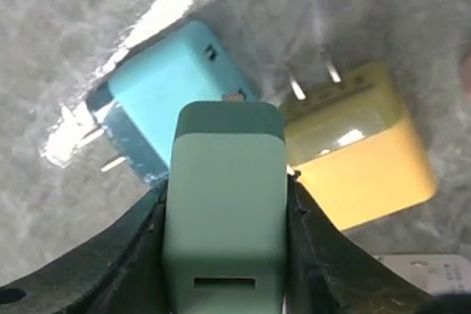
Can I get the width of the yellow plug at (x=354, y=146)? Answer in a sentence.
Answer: To grasp the yellow plug at (x=354, y=146), the gripper must open about 0.040m.
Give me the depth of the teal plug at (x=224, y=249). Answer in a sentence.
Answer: The teal plug at (x=224, y=249) lies at roughly 0.121m from the camera.
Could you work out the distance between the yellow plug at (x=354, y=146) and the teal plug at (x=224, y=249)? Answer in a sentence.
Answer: A string stretched from the yellow plug at (x=354, y=146) to the teal plug at (x=224, y=249) would measure 0.072m.
